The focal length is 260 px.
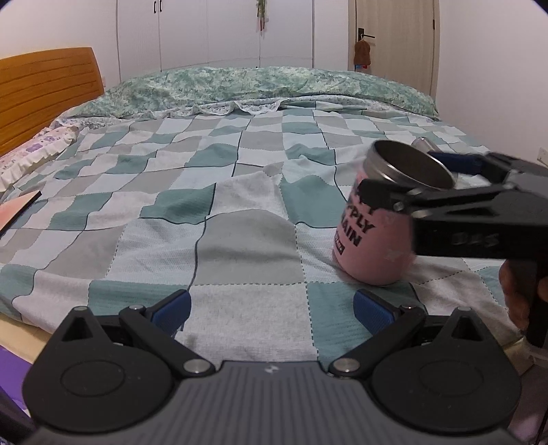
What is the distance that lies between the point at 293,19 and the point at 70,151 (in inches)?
73.99

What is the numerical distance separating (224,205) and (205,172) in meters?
0.143

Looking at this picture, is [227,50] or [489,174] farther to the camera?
[227,50]

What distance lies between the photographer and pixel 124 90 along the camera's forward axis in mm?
932

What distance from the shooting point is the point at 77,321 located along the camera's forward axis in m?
0.071

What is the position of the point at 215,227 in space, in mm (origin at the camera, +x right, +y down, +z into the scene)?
(-61, -1, 265)

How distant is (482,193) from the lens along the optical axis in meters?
0.099

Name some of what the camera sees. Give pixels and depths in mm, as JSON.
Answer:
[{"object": "checkered bedspread", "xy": [239, 223], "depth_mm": 269}, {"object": "pink cup", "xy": [371, 239], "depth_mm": 180}]

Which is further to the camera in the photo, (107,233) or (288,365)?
(107,233)

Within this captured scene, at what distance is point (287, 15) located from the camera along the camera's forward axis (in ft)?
4.972

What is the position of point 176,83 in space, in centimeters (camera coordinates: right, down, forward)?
(-43.3, -65.1, 95.5)

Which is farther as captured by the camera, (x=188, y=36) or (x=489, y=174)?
(x=188, y=36)

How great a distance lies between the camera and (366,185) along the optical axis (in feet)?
0.505

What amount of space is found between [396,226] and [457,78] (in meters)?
2.435

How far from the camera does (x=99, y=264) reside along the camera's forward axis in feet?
0.758

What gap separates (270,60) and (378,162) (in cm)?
207.1

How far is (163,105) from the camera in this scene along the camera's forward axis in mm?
892

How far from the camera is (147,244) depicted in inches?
10.09
